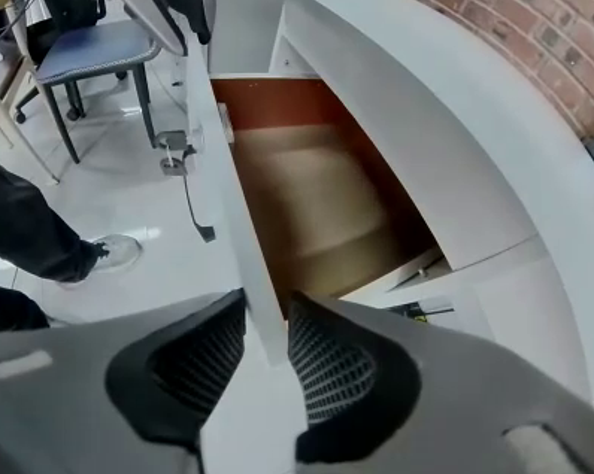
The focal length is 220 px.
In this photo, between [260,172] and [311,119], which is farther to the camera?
[311,119]

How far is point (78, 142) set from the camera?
64.2cm

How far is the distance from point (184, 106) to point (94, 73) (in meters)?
0.539

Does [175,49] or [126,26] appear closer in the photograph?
[175,49]

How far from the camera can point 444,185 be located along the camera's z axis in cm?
12.3

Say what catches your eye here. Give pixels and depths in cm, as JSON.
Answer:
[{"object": "panel", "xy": [215, 169], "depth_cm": 12.3}]

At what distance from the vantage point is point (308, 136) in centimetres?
34.3

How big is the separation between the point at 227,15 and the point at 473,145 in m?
0.645

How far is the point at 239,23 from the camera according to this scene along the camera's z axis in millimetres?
416

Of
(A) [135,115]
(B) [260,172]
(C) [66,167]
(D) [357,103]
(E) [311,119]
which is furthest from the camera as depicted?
(A) [135,115]

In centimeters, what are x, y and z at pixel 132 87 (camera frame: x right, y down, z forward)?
(-85.4, -74.4, 80.7)

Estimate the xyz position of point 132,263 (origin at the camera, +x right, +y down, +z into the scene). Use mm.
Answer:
(-507, 104, 610)

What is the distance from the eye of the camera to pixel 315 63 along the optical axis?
0.179m

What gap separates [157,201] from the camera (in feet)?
2.295

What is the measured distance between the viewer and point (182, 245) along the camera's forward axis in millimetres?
687

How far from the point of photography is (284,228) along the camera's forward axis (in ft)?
0.918

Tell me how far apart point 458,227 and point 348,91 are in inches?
5.17

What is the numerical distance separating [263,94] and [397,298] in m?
0.288
